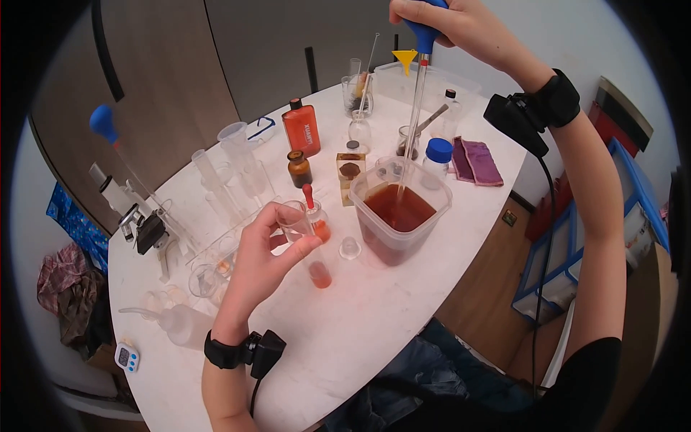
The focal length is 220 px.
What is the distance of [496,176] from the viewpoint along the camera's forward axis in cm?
44.4

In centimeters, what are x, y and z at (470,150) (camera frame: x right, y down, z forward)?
(32.3, -18.9, 50.1)

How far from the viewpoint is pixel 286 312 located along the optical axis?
0.321 m

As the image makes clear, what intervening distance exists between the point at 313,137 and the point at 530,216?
1.636 metres

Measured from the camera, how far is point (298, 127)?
0.457m

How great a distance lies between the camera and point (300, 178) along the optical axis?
18.88 inches

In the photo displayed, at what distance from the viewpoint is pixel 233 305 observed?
18.3 cm

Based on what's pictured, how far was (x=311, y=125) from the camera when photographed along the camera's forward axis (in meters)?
0.475

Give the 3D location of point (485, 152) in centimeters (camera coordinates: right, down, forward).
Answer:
(37.3, -19.0, 49.7)

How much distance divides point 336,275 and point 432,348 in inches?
11.85

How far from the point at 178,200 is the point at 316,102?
62.9cm

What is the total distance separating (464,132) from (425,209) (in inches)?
20.32

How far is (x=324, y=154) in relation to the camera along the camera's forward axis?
531mm

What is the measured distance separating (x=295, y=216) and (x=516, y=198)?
1763 millimetres

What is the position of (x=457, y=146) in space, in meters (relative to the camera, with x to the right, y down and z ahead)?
(0.295, -0.203, 0.521)

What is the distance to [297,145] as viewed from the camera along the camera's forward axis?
0.491 metres

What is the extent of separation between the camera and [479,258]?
1.254 m

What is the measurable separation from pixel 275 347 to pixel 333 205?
290 millimetres
